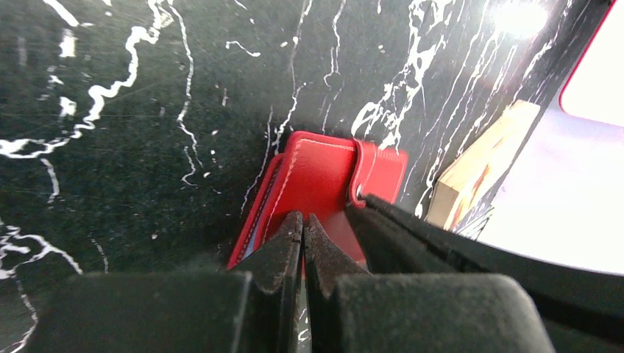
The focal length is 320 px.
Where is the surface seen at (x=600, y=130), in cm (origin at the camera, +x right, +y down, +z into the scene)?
(48.1, -8.0, 51.3)

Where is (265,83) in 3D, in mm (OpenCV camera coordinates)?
(-15, -35, 116)

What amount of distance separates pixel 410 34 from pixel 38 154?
6.40 inches

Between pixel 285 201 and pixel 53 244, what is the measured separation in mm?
81

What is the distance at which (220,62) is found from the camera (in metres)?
0.10

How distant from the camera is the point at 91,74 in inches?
3.10

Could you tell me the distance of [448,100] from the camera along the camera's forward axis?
0.777 ft

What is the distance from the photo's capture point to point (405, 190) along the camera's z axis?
0.27 m

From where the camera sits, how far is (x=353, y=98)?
0.16 meters

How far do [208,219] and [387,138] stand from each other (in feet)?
0.40

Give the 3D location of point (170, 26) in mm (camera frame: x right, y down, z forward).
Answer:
(-37, -42, 86)

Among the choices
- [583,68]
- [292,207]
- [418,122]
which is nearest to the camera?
[292,207]

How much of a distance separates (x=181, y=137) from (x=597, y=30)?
1.591 feet

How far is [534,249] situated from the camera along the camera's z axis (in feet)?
2.06

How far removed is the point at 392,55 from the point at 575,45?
0.46m

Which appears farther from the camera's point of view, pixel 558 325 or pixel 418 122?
pixel 418 122

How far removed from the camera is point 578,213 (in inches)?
22.10

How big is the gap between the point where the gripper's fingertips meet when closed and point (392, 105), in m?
0.09

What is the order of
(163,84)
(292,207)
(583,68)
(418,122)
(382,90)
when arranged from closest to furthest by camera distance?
(163,84) < (292,207) < (382,90) < (418,122) < (583,68)

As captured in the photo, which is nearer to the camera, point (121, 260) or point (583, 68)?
point (121, 260)

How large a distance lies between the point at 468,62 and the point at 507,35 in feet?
0.20

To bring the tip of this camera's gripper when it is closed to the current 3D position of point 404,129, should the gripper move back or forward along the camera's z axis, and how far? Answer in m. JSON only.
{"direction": "forward", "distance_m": 0.061}

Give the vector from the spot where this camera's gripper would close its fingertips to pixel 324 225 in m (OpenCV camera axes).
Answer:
(0.012, 0.006, 0.015)

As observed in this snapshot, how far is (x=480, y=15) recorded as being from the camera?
0.20m

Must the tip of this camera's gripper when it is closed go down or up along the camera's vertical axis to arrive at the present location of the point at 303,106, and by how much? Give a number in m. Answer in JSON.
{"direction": "up", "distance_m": 0.049}

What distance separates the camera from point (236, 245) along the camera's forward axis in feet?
0.48

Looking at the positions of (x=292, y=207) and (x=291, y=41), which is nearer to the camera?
(x=291, y=41)
